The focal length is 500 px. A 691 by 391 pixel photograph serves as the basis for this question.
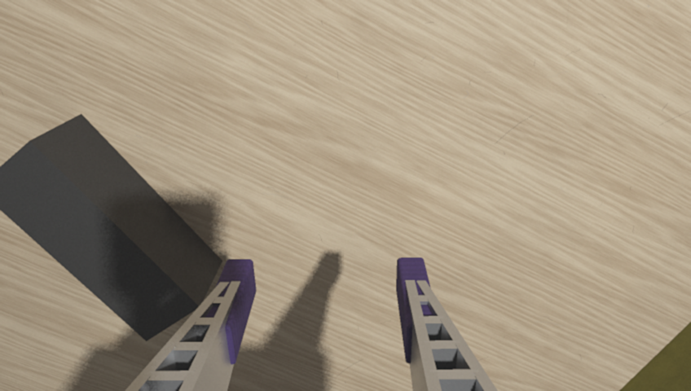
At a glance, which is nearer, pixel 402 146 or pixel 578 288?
pixel 402 146

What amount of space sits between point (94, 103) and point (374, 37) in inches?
5.61

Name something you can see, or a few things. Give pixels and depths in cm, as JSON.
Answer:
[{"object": "block", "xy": [107, 226], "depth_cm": 22.8}]

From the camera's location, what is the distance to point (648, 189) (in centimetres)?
25.5

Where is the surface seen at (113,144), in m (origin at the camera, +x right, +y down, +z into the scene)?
(-0.120, -0.026, 0.256)

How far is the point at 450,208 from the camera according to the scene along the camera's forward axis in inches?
10.40

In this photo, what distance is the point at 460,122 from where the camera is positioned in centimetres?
24.4

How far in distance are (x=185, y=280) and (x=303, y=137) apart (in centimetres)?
9.3

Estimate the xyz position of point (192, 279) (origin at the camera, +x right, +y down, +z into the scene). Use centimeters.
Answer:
(-7.8, 4.3, 25.2)

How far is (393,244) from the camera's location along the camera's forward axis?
0.902 ft

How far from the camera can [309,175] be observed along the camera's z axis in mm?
259

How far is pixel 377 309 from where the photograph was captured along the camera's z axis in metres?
0.29

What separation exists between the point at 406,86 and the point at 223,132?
0.09 meters

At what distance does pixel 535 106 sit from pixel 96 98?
21.5 centimetres

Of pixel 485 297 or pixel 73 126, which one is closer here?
pixel 73 126

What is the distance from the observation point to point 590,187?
0.841 ft

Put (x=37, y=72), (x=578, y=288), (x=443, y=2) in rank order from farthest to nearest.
(x=578, y=288)
(x=37, y=72)
(x=443, y=2)

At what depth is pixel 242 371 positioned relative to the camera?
0.32 m
